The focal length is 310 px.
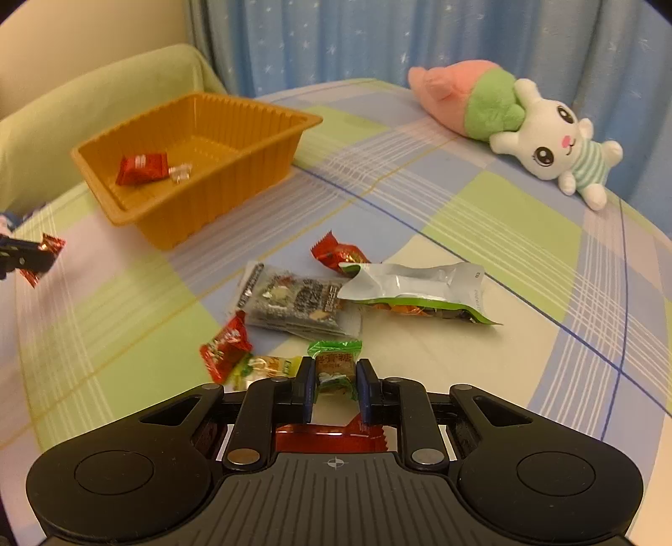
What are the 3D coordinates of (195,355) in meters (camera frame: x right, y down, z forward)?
(-0.090, 0.042, 0.186)

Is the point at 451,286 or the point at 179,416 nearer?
the point at 179,416

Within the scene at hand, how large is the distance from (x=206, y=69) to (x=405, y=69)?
2.956ft

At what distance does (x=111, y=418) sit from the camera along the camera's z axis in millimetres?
152

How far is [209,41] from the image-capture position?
3.153 feet

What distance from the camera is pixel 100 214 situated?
0.932ft

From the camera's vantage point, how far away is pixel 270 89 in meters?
1.005

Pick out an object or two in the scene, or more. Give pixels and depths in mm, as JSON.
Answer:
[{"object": "grey packet", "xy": [294, 303], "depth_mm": 189}, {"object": "plush rabbit", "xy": [542, 143], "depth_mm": 313}, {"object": "orange tray", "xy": [235, 185], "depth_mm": 258}, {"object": "green-wrapped candy", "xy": [334, 366], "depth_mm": 138}, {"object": "yellow candy", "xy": [267, 368], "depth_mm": 174}, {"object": "silver-green pouch", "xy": [416, 290], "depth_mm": 192}]

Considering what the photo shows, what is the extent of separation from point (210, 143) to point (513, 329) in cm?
42.3

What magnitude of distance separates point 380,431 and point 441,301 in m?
0.091

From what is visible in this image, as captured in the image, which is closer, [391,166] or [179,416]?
[179,416]

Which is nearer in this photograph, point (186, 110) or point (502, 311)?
point (502, 311)

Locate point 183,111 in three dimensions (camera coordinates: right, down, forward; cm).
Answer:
(-22.7, -26.9, 37.3)

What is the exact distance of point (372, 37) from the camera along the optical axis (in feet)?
1.995

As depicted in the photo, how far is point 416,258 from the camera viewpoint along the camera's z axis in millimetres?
247

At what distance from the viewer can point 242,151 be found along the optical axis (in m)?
0.229

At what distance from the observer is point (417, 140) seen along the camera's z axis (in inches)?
15.44

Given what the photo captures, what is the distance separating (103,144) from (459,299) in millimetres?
455
